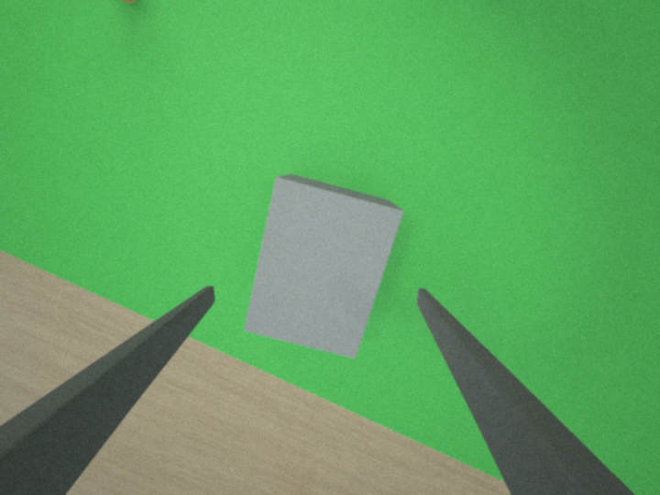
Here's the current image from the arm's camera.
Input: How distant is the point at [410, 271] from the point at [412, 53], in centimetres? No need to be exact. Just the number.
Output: 26
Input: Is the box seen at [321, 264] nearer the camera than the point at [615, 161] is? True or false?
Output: True
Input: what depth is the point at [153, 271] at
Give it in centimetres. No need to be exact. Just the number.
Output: 42
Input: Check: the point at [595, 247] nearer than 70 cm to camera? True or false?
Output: True
